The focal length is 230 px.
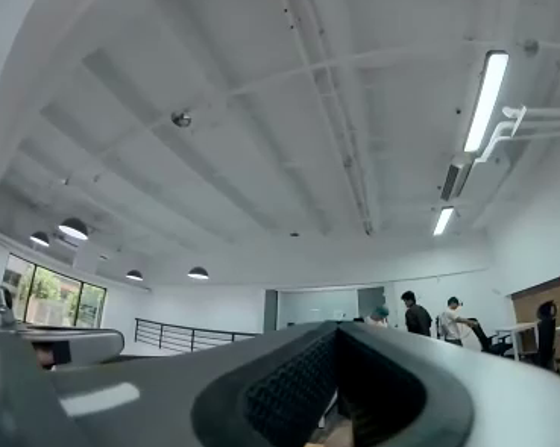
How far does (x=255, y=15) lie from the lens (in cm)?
157.7

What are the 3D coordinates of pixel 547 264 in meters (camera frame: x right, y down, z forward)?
(3.811, 0.709, 1.885)

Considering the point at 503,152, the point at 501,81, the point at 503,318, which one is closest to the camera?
the point at 501,81

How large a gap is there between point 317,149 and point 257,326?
175.62 inches

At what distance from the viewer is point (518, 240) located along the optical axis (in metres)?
2.608

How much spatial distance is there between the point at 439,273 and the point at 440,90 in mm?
3922

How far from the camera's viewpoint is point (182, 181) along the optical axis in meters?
4.107

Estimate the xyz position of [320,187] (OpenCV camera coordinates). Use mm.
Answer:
(700, -637, 3906)

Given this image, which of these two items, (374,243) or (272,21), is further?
(374,243)

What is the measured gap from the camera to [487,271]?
357.2cm

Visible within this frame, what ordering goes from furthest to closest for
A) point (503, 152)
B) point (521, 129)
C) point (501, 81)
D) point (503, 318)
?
point (503, 318), point (503, 152), point (521, 129), point (501, 81)

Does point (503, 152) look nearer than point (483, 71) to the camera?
No

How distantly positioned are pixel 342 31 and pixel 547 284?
4433mm

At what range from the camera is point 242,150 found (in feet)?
10.765

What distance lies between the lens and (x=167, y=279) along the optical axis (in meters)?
6.931

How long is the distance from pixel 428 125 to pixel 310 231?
392.6cm

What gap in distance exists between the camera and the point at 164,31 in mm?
1744

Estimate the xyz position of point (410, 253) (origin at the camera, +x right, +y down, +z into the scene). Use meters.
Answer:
(2.904, 0.734, 4.567)

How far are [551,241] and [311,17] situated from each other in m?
4.079

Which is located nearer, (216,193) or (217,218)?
(216,193)

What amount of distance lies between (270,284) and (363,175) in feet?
12.320

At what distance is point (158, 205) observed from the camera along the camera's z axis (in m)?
4.772

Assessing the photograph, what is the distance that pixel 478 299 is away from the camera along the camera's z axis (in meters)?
3.498
